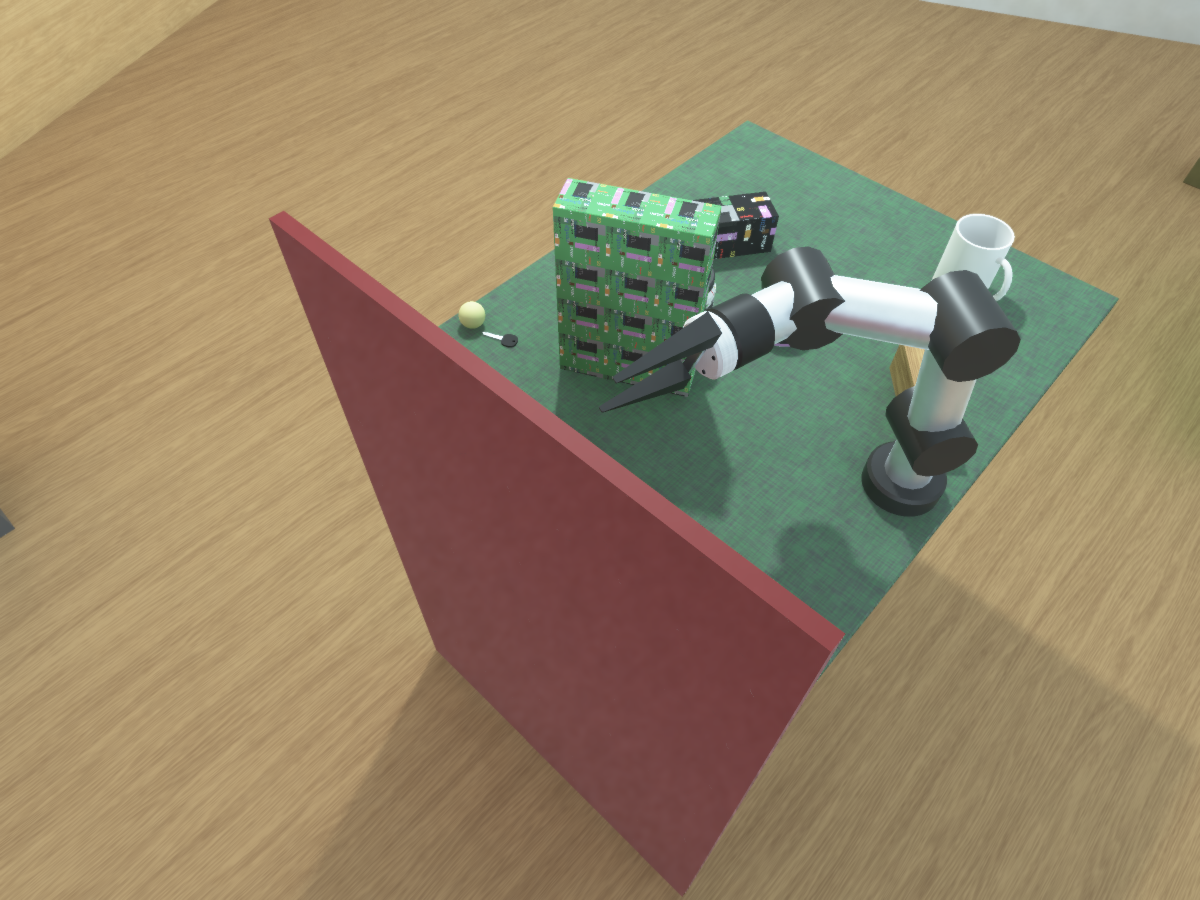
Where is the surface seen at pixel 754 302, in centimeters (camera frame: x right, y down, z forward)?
(15.9, -15.2, 82.4)

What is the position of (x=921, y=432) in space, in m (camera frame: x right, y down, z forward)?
(0.369, -0.020, 0.920)

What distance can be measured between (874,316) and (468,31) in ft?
11.370

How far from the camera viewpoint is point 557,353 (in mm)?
1185

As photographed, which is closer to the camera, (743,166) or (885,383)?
(885,383)

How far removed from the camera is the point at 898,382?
1132 millimetres

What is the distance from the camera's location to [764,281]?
889 mm

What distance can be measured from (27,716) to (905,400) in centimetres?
195.2

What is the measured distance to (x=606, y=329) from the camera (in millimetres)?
1075

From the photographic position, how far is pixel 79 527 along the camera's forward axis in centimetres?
208.0

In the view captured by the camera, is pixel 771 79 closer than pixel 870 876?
No

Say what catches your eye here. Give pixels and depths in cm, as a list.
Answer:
- box (627, 273): 98.8 cm

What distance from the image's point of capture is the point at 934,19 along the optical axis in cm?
377.4

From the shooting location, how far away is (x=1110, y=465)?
223.0cm

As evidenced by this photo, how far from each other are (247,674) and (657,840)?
1.021 meters

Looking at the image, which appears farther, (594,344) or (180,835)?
(180,835)

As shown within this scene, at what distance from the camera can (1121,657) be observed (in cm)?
189.4

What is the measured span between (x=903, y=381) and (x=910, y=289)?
0.319 meters
